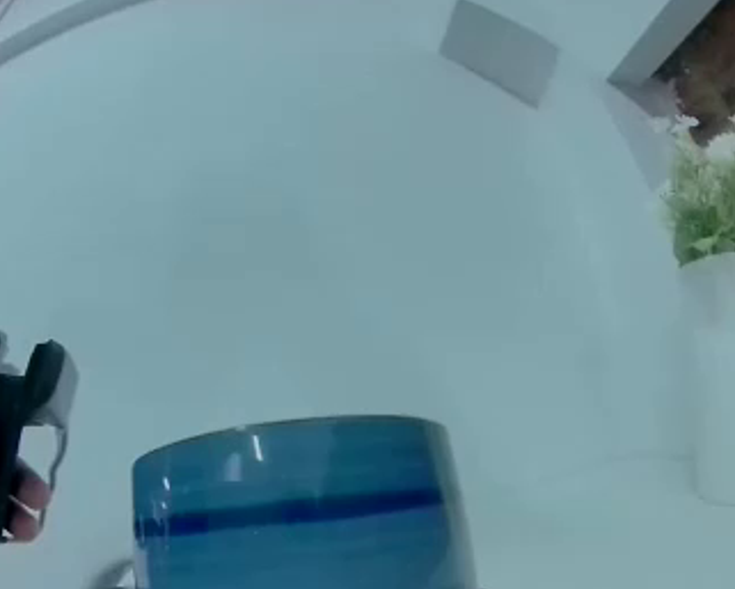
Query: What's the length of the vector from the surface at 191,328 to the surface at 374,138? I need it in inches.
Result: Roughly 16.5in in a straight line.
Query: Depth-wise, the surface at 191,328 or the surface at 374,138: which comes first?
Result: The surface at 191,328 is closer.
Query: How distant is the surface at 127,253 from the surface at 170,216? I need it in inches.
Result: They're about 3.4in apart.
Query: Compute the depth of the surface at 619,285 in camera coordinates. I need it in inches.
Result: I'd say 20.6in.
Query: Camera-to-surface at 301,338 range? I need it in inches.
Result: I'd estimate 17.9in.
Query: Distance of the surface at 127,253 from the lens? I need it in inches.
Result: I'd say 18.5in.
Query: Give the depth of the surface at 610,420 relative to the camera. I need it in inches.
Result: It's roughly 18.7in from the lens.
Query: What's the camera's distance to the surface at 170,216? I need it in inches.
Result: That's 19.8in.
